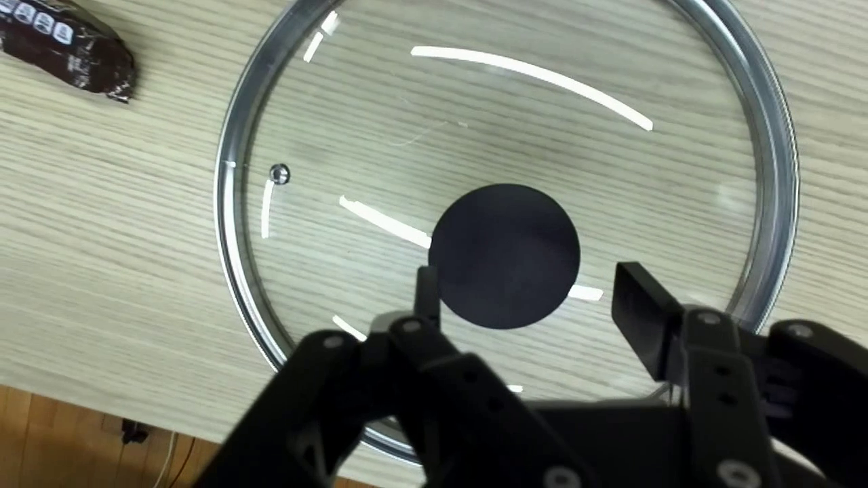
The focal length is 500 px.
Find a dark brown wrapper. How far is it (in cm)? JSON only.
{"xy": [55, 36], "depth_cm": 22.6}
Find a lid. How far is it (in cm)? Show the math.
Position in the image: (513, 141)
Edges: (216, 200), (795, 200)
Apparent size = 795 - 216 = 579 px
Physical size ≈ 28.7 cm
Distance = focal length · physical size / apparent size = 500 · 28.7 / 579 = 24.8 cm
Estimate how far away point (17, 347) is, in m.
0.290
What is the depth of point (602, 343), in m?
0.273
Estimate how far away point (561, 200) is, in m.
0.255
